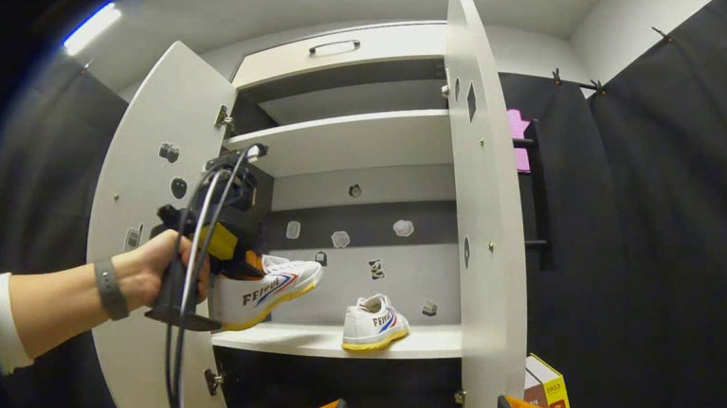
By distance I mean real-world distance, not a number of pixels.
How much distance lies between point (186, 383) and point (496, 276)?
527 millimetres

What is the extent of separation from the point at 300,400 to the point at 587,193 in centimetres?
108.7

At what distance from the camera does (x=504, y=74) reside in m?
1.081

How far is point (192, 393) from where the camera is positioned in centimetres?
37.2

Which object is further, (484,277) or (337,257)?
(337,257)

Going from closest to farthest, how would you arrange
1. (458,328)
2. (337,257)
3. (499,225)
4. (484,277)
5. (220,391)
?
(499,225), (484,277), (220,391), (458,328), (337,257)

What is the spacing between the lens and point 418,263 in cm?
71.2

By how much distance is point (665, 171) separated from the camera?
58.0 centimetres

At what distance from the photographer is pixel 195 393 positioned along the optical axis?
14.89 inches

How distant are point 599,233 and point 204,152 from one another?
1.118m

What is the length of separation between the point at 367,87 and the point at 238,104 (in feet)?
1.022

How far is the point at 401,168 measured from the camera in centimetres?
79.9

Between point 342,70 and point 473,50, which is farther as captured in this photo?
point 342,70

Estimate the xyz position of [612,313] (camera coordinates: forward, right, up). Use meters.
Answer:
(0.645, 0.775, -0.358)

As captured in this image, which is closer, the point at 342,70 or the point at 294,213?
the point at 342,70

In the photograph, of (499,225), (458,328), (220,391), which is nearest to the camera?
(499,225)

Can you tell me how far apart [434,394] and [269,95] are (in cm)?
88.0

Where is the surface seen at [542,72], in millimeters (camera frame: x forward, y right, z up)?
(1656, 1145, 1120)

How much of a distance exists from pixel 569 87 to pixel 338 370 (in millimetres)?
1454

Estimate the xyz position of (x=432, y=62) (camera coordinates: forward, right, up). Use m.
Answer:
(0.581, 0.129, 0.355)

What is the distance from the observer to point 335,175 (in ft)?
2.740

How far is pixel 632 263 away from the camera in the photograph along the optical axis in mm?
666

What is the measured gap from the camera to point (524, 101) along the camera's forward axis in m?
1.011
